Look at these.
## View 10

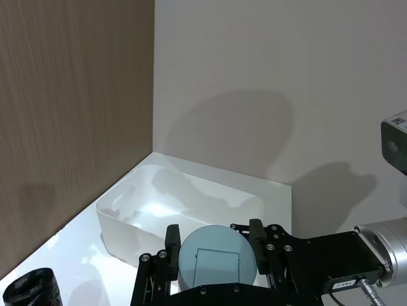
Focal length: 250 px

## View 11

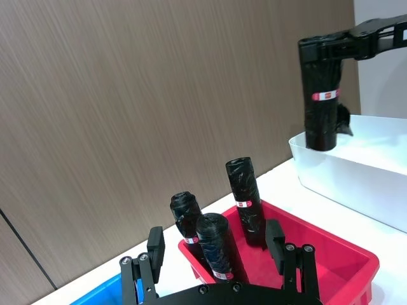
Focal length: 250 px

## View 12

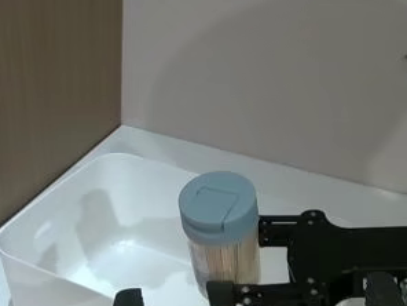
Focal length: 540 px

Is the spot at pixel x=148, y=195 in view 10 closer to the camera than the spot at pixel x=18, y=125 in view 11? no
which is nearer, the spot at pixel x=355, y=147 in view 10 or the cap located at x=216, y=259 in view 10 the cap located at x=216, y=259 in view 10
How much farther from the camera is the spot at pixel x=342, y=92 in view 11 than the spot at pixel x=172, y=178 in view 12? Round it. 19 centimetres
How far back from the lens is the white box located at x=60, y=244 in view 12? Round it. 58 centimetres
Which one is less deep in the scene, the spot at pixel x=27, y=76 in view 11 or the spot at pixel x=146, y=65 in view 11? the spot at pixel x=27, y=76 in view 11
